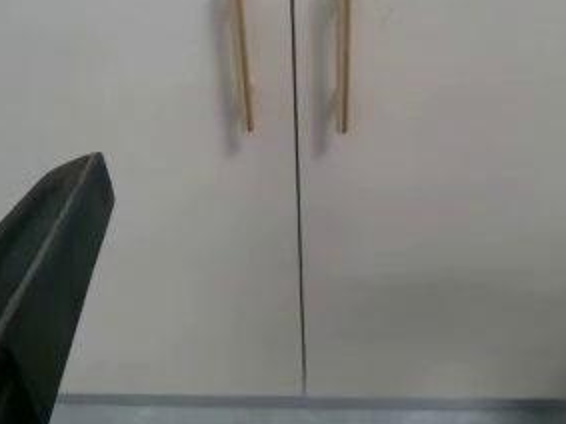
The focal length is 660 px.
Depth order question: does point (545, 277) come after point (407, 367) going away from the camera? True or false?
false
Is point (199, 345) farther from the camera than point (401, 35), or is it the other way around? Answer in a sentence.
My answer is point (199, 345).
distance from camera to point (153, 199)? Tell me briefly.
Estimated at 58.8 cm.
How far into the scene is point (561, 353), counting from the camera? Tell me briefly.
Roughly 72.6 cm.
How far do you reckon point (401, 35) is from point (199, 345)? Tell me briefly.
About 42.6 cm apart.
